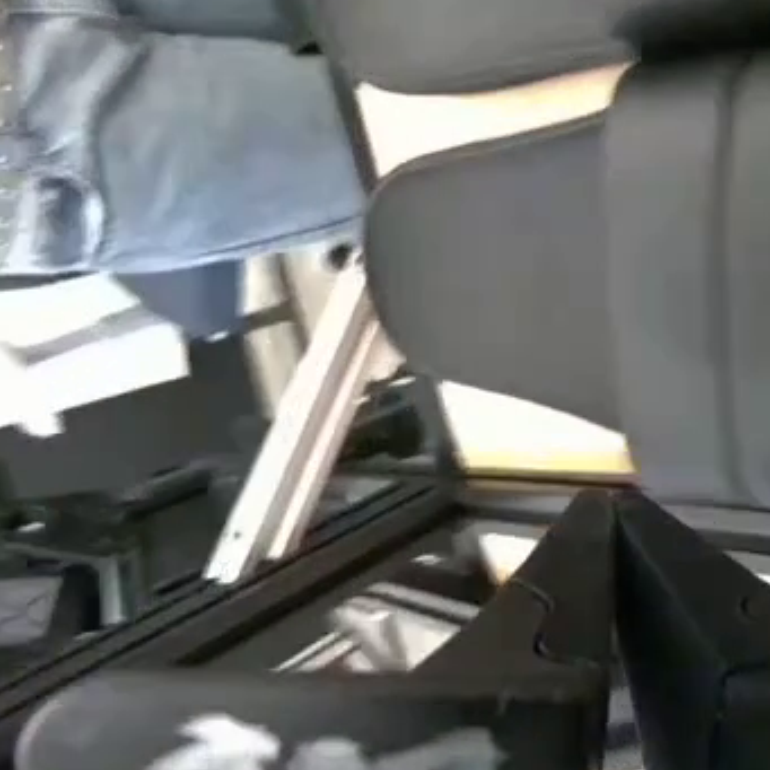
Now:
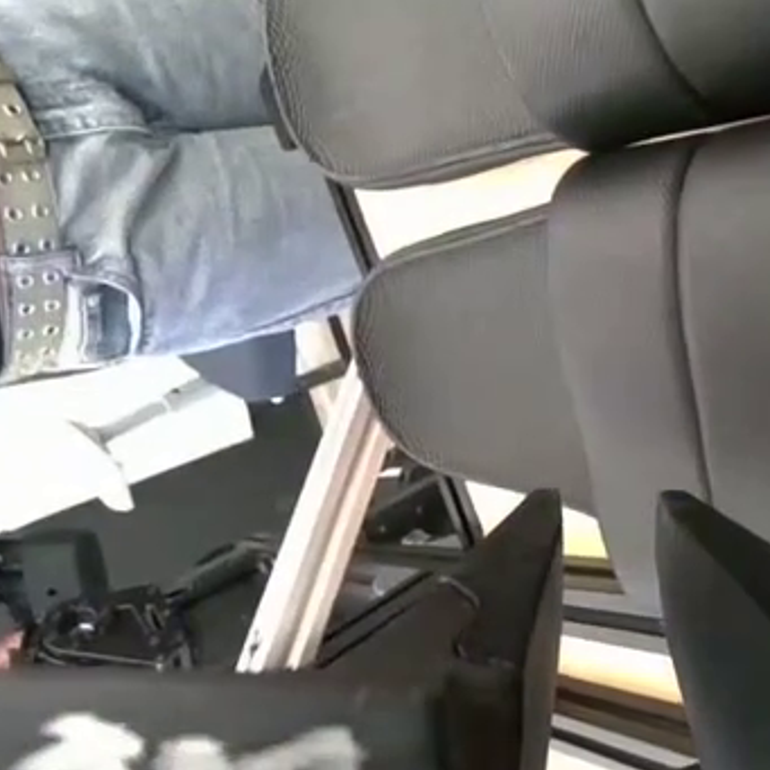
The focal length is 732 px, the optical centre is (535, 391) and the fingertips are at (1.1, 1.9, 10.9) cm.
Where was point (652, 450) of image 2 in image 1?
[681, 365]
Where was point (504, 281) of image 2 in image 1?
[526, 195]
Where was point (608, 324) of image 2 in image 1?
[650, 226]
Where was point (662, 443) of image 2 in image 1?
[692, 358]
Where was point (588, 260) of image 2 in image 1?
[639, 166]
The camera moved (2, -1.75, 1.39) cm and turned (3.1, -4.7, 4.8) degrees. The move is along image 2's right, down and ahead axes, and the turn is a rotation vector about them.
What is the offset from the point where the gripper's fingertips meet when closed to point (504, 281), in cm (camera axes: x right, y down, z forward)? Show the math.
In image 1: (526, 195)
Lens distortion: small
Without the rotation = (526, 195) rotated by (-3.1, 4.7, -4.8) degrees = (571, 236)
Shift in x = 571 - 504 = 67 px
Pixels from centre = 571 - 535 = 36 px
Depth = (focal length × move right - pixels from centre × move ahead) / shift = (732 × 2 - 36 × 1.39) / 67 = (1464 - 50.04) / 67 = 1413.96 / 67 = 21.1 cm
Right of the camera = (x - centre x) × depth / focal length = (504 - 535) × 21.1 / 732 = -0.9 cm
Down from the camera = (y - centre y) × depth / focal length = (281 - 391) × 21.1 / 732 = -3.2 cm
From the fingertips = (right, down, depth) - fingertips = (-0.9, -3.2, 21.1) - (1.1, 1.9, 10.9) = (-2.0, -5.1, 10.2) cm
If I closed now, would that point be between the fingertips? no
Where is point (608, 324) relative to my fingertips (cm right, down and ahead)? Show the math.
In image 1: (650, 226)
Lens distortion: small
Without the rotation = (650, 226) rotated by (-3.1, 4.7, -4.8) degrees = (698, 253)
Shift in x = 698 - 608 = 90 px
Pixels from centre = 698 - 535 = 163 px
Depth = (focal length × move right - pixels from centre × move ahead) / shift = (732 × 2 - 163 × 1.39) / 90 = (1464 - 226.57) / 90 = 1237.43 / 90 = 13.7 cm
Right of the camera = (x - centre x) × depth / focal length = (608 - 535) × 13.7 / 732 = 1.4 cm
Down from the camera = (y - centre y) × depth / focal length = (324 - 391) × 13.7 / 732 = -1.3 cm
From the fingertips = (right, down, depth) - fingertips = (1.4, -1.3, 13.7) - (1.1, 1.9, 10.9) = (0.3, -3.2, 2.8) cm
If I closed now, would that point be between the fingertips? no
